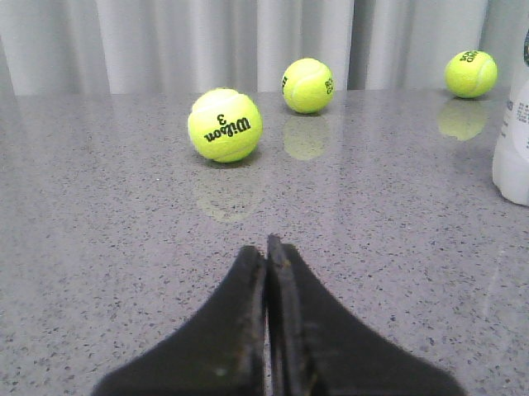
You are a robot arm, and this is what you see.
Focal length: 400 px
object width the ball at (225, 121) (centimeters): 6
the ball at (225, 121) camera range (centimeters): 35
